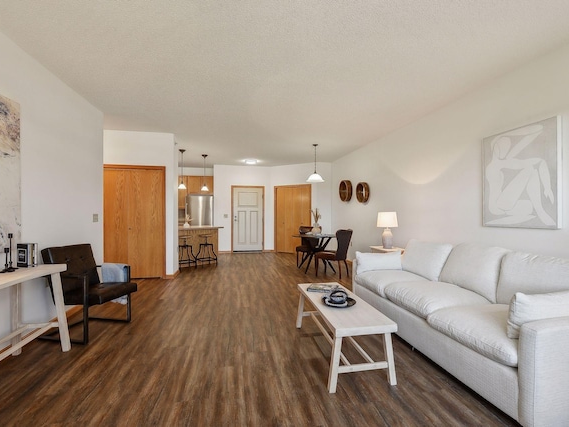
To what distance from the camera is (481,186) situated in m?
3.20

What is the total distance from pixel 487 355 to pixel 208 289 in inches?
144

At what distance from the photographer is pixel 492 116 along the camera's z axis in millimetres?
3058

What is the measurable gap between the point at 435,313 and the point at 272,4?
2488mm

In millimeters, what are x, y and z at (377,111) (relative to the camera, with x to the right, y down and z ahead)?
(1288, -1409, 3999)

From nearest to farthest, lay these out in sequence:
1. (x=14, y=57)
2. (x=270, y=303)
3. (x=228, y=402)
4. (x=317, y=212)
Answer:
1. (x=228, y=402)
2. (x=14, y=57)
3. (x=270, y=303)
4. (x=317, y=212)

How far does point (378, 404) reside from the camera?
179cm

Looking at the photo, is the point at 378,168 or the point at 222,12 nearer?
the point at 222,12

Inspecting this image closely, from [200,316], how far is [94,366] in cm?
118

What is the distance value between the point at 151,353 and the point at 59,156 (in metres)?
2.33

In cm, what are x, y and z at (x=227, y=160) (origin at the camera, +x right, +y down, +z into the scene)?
(-150, -140, 771)

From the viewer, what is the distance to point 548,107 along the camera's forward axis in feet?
8.28

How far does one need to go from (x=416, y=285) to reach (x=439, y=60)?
2094mm

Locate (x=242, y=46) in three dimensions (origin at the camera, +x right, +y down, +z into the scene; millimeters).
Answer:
(-351, -1405, 2455)

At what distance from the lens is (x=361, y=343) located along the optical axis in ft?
8.65

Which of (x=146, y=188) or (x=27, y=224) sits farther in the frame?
(x=146, y=188)

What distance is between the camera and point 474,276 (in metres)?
2.60

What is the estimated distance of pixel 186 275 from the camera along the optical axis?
5.44m

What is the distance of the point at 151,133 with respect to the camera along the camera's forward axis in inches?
198

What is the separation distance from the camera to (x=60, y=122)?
3194mm

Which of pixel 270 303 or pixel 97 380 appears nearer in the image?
pixel 97 380

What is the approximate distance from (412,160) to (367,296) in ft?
7.68

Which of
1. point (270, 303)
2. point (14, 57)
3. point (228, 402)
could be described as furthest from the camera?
point (270, 303)
